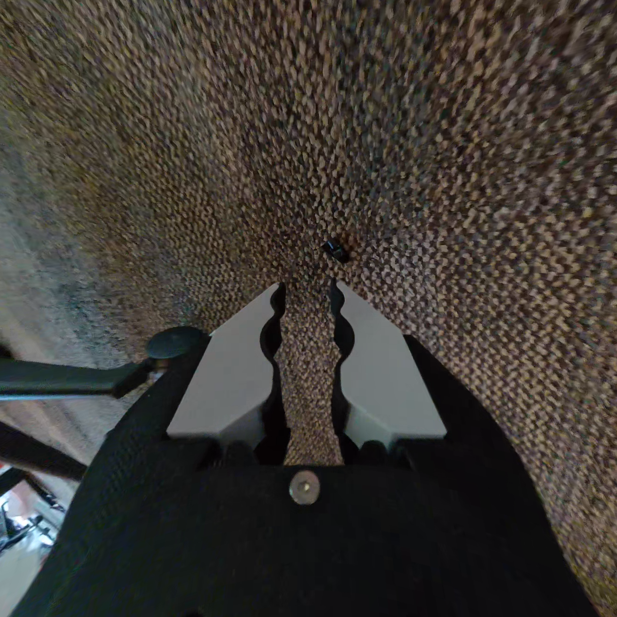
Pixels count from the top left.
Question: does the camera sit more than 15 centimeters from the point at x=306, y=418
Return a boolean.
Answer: true

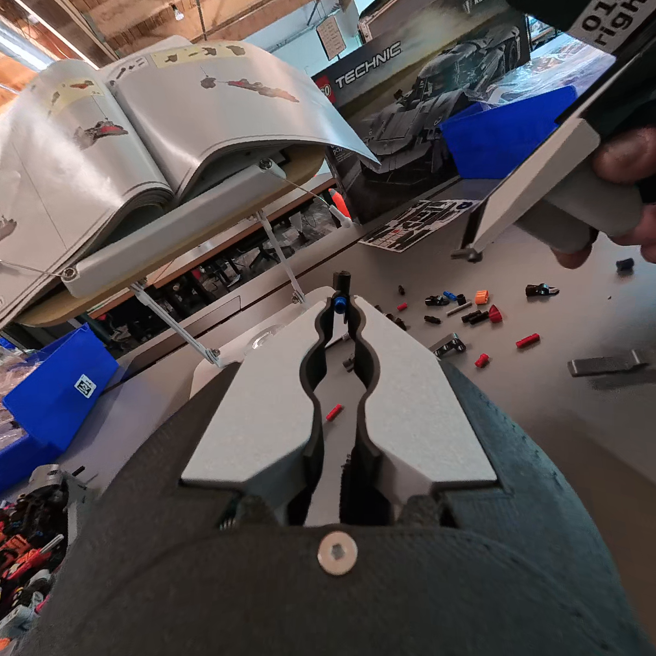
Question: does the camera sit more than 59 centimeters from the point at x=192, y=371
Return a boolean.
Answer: false

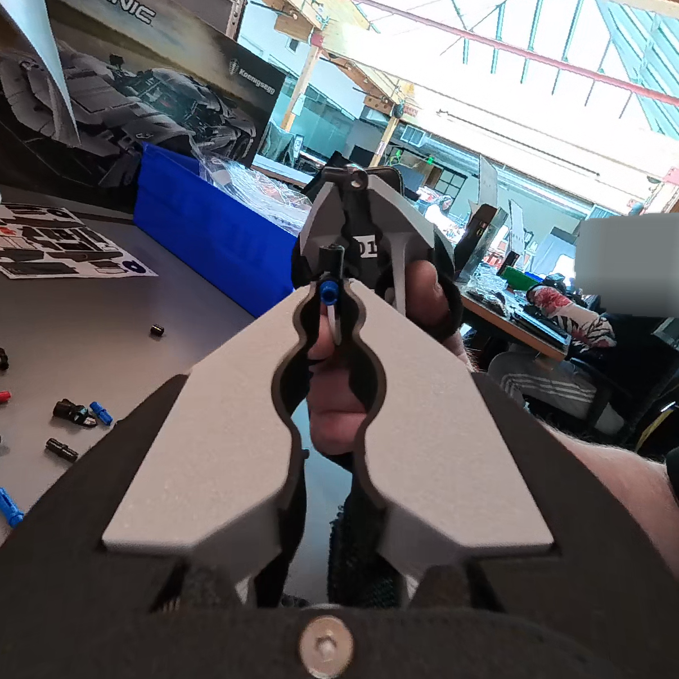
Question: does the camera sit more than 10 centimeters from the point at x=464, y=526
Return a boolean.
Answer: false

